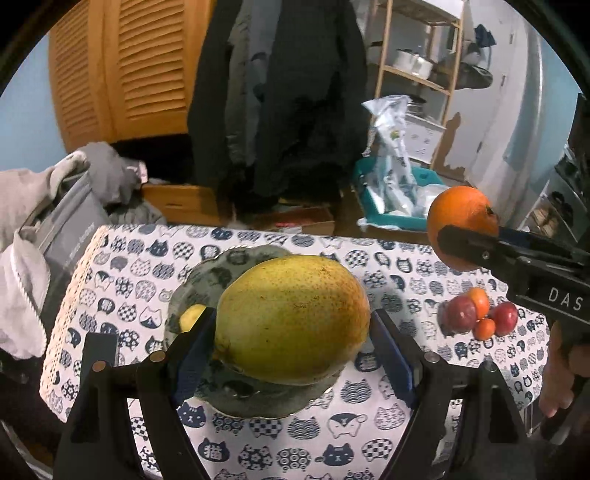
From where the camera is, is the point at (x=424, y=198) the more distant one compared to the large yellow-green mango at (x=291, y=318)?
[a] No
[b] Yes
b
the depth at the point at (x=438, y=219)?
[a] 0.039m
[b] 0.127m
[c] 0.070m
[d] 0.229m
b
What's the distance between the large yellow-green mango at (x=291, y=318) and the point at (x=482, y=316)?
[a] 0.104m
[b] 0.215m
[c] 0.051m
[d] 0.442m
d
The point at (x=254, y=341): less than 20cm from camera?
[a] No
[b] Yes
b
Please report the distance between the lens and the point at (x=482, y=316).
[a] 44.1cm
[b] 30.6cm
b
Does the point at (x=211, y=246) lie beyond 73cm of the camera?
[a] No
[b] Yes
a
